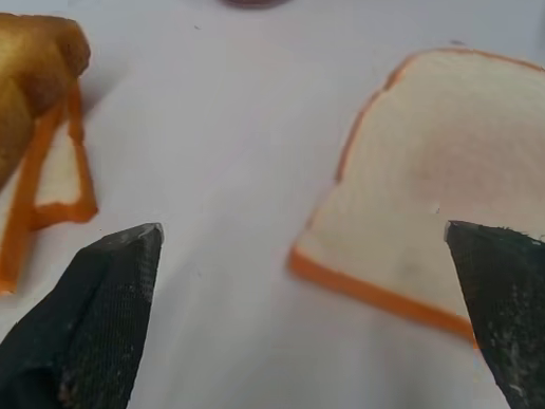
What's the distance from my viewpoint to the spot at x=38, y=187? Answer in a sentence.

It's about 15.7 cm away.

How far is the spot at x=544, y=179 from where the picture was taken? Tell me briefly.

Around 15.3 cm.

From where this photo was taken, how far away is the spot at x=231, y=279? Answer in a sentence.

I'd say 14.8 cm.

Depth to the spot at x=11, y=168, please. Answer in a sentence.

The depth is 14.5 cm.

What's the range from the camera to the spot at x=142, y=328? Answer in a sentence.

Its depth is about 8.9 cm.

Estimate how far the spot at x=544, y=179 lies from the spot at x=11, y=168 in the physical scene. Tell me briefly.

Best guess: 19.4 cm.

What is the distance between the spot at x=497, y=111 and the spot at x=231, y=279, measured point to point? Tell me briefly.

Around 13.0 cm, point to point.

